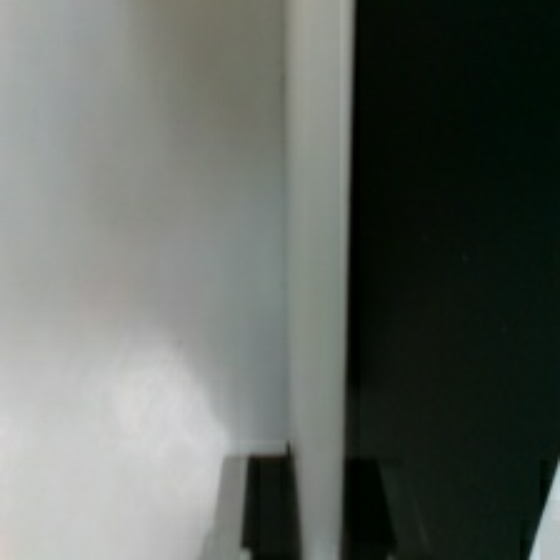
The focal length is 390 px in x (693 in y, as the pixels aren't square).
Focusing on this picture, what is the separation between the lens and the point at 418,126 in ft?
0.231

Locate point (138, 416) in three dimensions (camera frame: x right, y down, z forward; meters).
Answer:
(-0.027, 0.015, 0.074)

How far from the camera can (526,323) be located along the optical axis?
0.299ft

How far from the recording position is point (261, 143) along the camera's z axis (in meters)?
0.067

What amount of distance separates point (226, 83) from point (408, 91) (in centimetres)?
3.2

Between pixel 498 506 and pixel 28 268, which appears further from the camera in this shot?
pixel 498 506

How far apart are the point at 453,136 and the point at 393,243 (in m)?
0.015

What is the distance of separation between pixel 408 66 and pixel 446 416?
0.042m

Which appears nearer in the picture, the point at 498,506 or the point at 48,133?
the point at 48,133

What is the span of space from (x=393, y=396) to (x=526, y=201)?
1.29 inches

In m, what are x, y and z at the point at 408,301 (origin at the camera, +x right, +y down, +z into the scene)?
(0.024, 0.003, 0.077)

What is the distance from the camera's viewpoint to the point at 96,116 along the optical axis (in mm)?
63

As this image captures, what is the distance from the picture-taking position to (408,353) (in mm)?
79

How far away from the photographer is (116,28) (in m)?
0.066

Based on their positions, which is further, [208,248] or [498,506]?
[498,506]

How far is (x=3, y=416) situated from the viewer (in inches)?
2.80

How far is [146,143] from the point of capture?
6.5cm

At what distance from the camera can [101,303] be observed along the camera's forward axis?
0.227 ft

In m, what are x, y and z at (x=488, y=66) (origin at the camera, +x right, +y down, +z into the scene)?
(0.036, -0.021, 0.070)

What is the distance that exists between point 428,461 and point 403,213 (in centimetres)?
3.2
